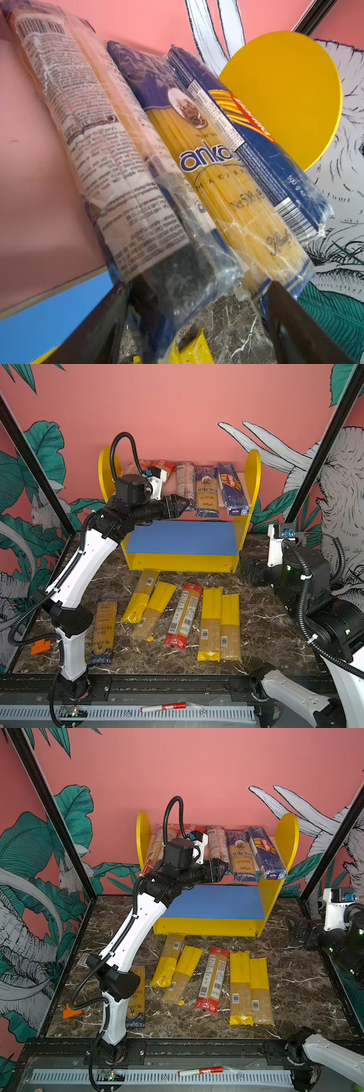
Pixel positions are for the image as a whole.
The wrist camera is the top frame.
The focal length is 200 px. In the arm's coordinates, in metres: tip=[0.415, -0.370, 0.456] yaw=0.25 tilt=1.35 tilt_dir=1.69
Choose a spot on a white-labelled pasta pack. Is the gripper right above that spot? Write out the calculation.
White-labelled pasta pack: pixel (106, 164)
Spot straight below the gripper: (196, 292)
Offset right in the image ≈ -0.058 m
Offset up in the image ≈ 0.050 m
Image right, in the arm's axes = (cos(yaw), sin(yaw)) = (cos(0.25), sin(0.25)) = (0.969, 0.247)
Image up, in the arm's axes = (-sin(yaw), cos(yaw)) = (-0.247, 0.969)
Move = offset right × image right + offset up × image up = -0.058 × (0.969, 0.247) + 0.050 × (-0.247, 0.969) = (-0.069, 0.034) m
New position = tip + move = (0.415, -0.370) + (-0.069, 0.034) = (0.346, -0.336) m
Length of the move = √((-0.069)² + 0.034²) = 0.077 m
Lined up (within 0.02 m)? 0.077 ≥ 0.02, so no
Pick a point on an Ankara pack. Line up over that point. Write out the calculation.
Ankara pack: pixel (225, 176)
Spot straight below the gripper: (196, 292)
Offset right in the image ≈ 0.023 m
Offset up in the image ≈ 0.082 m
Image right, in the arm's axes = (cos(yaw), sin(yaw)) = (cos(0.25), sin(0.25)) = (0.969, 0.247)
Image up, in the arm's axes = (-sin(yaw), cos(yaw)) = (-0.247, 0.969)
Move = offset right × image right + offset up × image up = 0.023 × (0.969, 0.247) + 0.082 × (-0.247, 0.969) = (0.002, 0.085) m
New position = tip + move = (0.415, -0.370) + (0.002, 0.085) = (0.417, -0.285) m
Length of the move = √(0.002² + 0.085²) = 0.085 m
Lined up before moving (within 0.02 m)? 0.085 ≥ 0.02, so no
